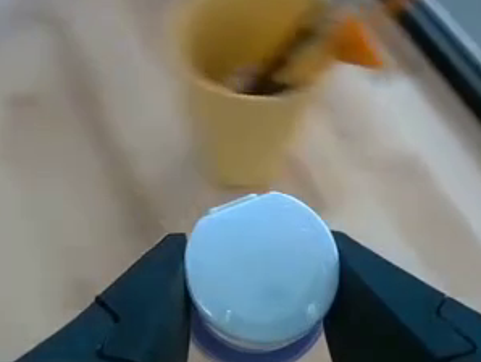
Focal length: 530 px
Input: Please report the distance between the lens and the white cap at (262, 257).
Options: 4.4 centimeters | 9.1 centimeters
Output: 9.1 centimeters
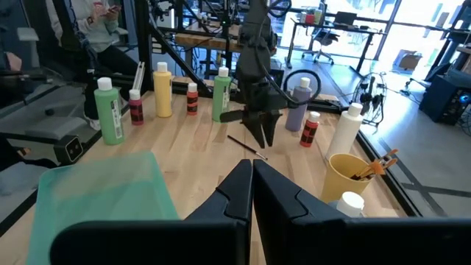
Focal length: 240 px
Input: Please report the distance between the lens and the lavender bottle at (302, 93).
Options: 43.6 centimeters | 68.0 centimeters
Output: 68.0 centimeters
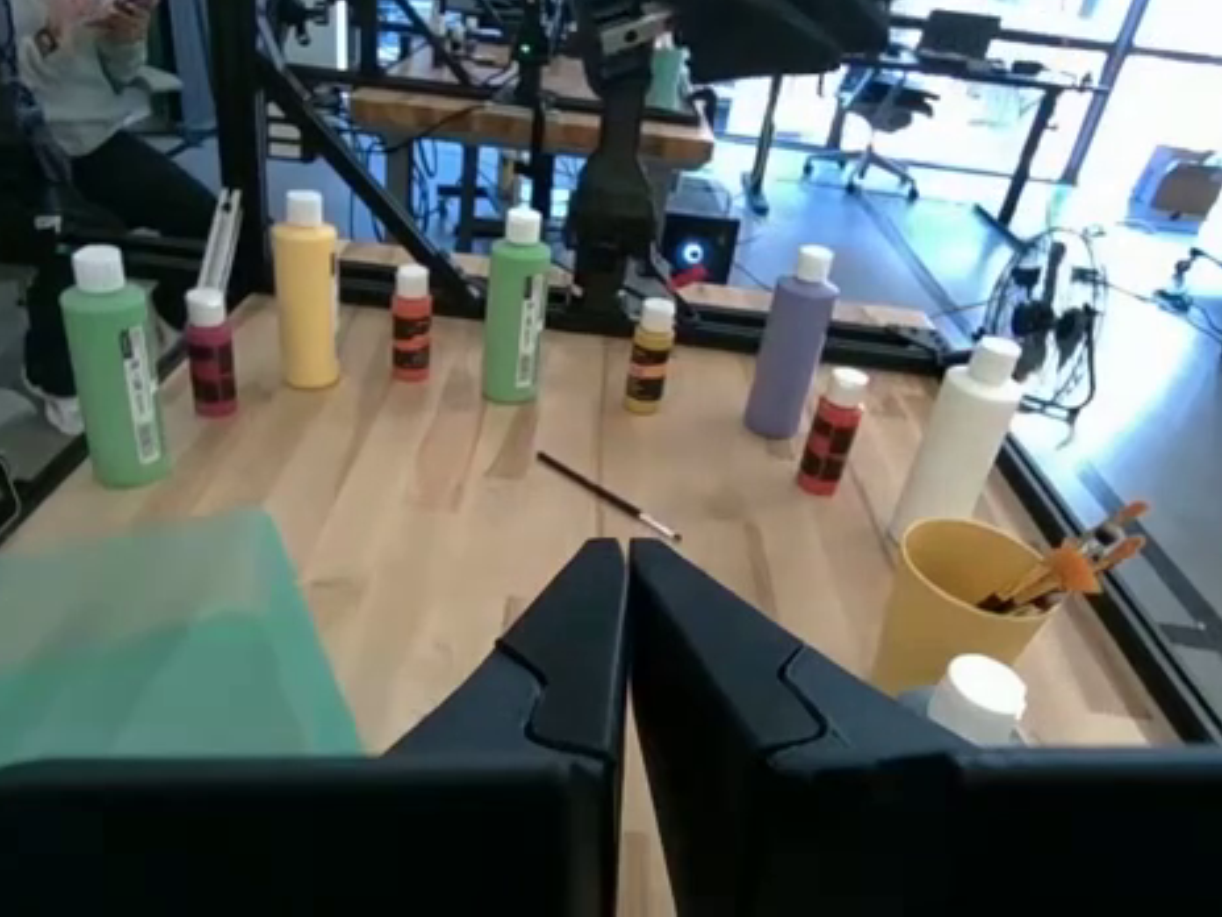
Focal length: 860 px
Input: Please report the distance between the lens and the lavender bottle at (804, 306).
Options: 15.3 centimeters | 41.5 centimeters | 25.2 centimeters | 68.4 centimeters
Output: 68.4 centimeters
